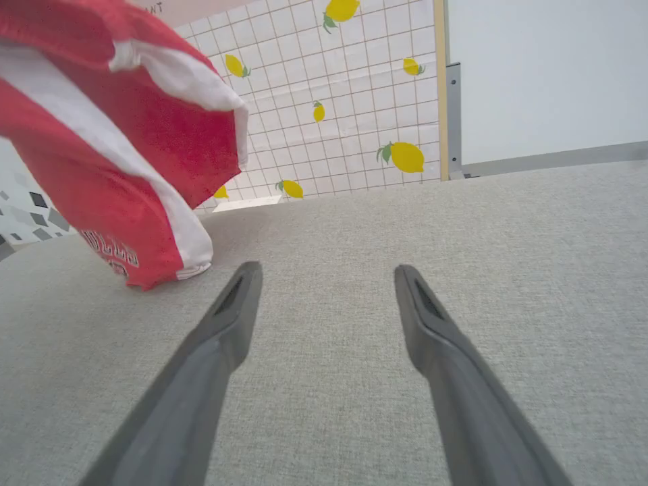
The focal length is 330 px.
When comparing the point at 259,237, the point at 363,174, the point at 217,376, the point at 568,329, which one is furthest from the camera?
the point at 363,174

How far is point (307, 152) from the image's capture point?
2.941 ft

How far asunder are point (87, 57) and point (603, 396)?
0.35m

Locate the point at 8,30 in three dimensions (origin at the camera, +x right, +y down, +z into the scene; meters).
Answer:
(-0.183, -0.124, 0.179)

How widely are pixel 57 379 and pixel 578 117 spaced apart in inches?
46.65

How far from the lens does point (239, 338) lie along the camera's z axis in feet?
0.28

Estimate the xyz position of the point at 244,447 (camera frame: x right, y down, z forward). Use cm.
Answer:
(-4.4, 11.5, 18.6)

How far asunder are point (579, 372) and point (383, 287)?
0.416 feet

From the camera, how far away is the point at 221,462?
183 mm

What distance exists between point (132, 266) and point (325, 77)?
25.86 inches

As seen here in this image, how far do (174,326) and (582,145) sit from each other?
3.690ft

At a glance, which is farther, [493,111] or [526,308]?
[493,111]

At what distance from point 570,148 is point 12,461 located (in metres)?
1.23

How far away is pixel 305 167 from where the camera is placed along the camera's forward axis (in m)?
0.93

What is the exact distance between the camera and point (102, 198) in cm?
25.9

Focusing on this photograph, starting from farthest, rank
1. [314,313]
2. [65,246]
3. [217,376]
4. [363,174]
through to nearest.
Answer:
[363,174] > [65,246] > [314,313] > [217,376]

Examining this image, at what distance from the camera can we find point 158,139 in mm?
291

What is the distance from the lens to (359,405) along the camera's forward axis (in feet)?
0.63

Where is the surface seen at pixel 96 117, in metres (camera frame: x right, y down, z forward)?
(-0.161, -0.089, 0.228)

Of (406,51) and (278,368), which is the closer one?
(278,368)

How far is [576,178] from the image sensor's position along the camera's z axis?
345mm

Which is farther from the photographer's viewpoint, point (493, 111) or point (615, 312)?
point (493, 111)

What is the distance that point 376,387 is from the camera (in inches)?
7.72
